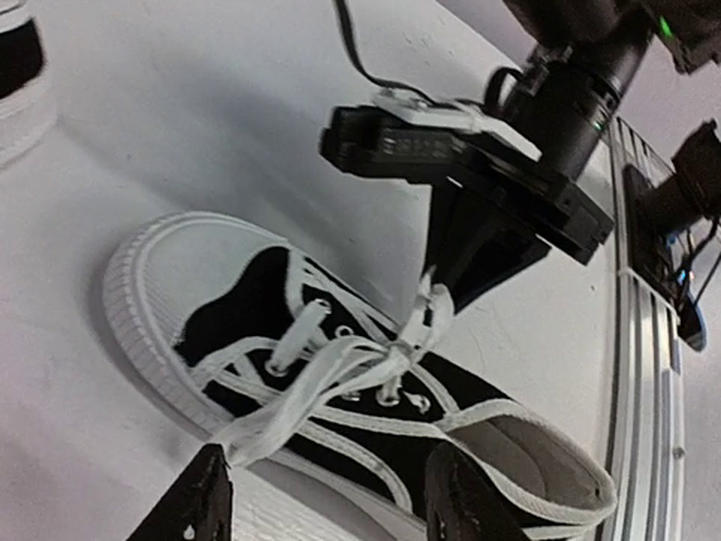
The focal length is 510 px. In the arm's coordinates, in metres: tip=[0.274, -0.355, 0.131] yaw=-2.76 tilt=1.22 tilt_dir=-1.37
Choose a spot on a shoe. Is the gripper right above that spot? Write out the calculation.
Shoe: pixel (268, 354)
Spot straight below the gripper: (197, 513)
Error right in the picture ≈ 0.010 m
Error up in the picture ≈ 0.059 m
Picture right, in the arm's axes = (cos(yaw), sin(yaw)) = (cos(-2.76), sin(-2.76)) = (-0.928, -0.372)
Picture up, in the arm's axes = (-sin(yaw), cos(yaw)) = (0.372, -0.928)
Move = error right · picture right + error up · picture up = 0.010 · (-0.928, -0.372) + 0.059 · (0.372, -0.928) = (0.013, -0.058) m
Target = tip + move = (0.274, -0.355) + (0.013, -0.058) = (0.287, -0.413) m
Length of the move = √(0.013² + (-0.058)²) = 0.059 m
Lined up (within 0.02 m)? 0.059 ≥ 0.02, so no
